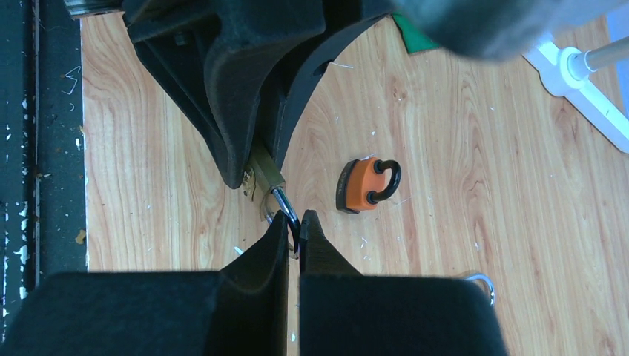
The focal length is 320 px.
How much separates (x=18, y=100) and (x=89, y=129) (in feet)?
0.142

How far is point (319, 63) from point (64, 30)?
0.227 metres

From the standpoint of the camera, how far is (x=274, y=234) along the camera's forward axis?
4.24 inches

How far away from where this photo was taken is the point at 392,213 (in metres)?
0.305

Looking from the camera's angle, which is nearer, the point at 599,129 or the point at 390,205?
the point at 390,205

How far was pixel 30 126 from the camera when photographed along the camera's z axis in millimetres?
210

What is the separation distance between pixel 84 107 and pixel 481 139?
38.3 centimetres

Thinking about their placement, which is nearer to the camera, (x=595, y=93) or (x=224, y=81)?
(x=224, y=81)

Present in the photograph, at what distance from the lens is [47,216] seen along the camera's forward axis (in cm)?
20.8

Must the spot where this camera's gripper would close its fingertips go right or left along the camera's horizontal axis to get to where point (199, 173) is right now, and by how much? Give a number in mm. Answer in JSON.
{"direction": "left", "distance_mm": 79}

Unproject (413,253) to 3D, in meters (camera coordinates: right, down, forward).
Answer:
(0.099, 0.075, 0.308)

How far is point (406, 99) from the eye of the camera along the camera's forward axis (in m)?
0.330

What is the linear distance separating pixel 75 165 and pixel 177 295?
23.9 centimetres

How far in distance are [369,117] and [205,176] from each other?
16.2cm

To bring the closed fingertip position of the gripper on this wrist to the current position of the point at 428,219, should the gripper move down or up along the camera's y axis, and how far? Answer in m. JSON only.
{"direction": "down", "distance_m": 0.024}

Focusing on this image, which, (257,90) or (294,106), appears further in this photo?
(294,106)

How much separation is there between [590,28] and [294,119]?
597 millimetres

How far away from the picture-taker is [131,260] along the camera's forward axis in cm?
21.9

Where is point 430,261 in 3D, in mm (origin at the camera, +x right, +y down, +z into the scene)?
(118, 85, 315)

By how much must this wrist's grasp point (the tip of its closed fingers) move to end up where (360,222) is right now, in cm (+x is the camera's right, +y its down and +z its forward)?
(5.0, 2.3, 14.1)

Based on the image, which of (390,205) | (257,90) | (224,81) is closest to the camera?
(224,81)

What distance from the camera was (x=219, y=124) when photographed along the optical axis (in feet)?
0.356

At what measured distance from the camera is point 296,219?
12.6 centimetres

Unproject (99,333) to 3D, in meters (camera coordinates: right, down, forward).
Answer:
(-0.020, 0.015, 0.030)

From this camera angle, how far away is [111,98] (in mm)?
227

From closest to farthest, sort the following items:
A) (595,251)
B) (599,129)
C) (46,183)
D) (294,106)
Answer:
(294,106), (46,183), (595,251), (599,129)

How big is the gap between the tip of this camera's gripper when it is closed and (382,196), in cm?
10.1
